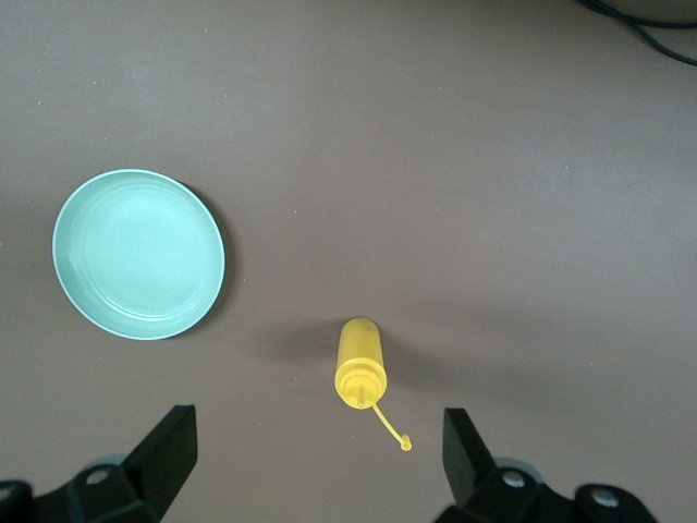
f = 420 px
### Compare the mint-green plate @ (138, 255) with the yellow squeeze bottle @ (362, 378): which one is closer to the camera?
yellow squeeze bottle

### The mint-green plate @ (138, 255) — how wide is it in reality? (Unit: cm) Just the number.
20

